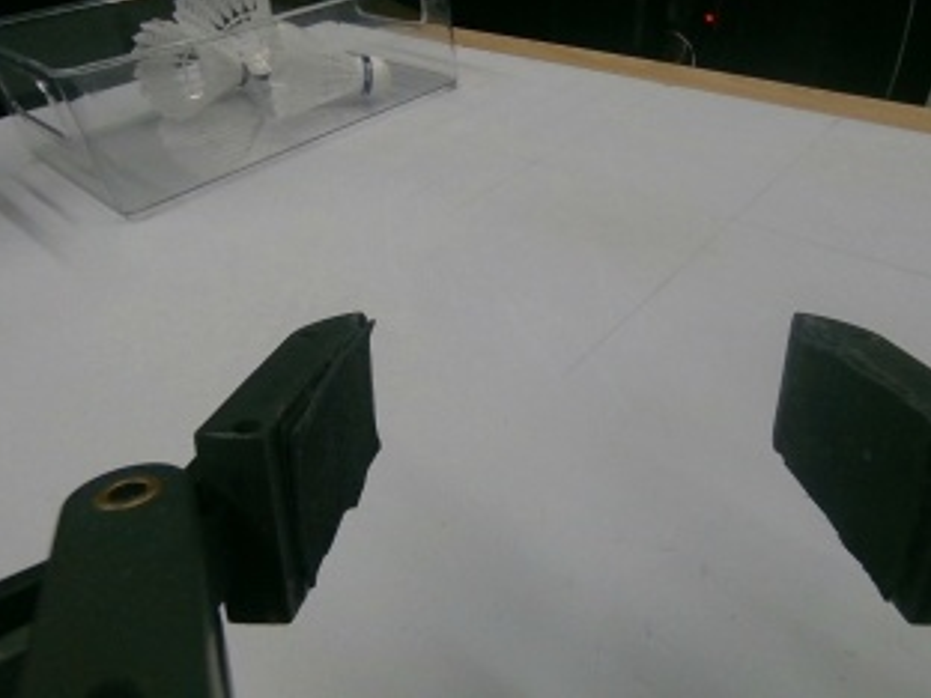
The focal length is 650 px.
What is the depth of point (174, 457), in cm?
20.8
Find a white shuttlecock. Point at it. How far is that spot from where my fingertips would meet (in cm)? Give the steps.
Where the fingertips would meet: at (575, 377), depth: about 11.2 cm
White shuttlecock: at (189, 73), depth: about 32.3 cm
Ahead = object depth - fingertip depth = 32.3 - 11.2 = 21.1 cm
Right of the fingertips: about -17.6 cm
Down from the fingertips: about -14.0 cm
Distance = sqrt(ahead^2 + right^2 + down^2) = sqrt(21.1^2 + (-17.6)^2 + (-14.0)^2) = 30.8 cm
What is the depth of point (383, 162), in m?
0.38
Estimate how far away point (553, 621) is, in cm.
16.0
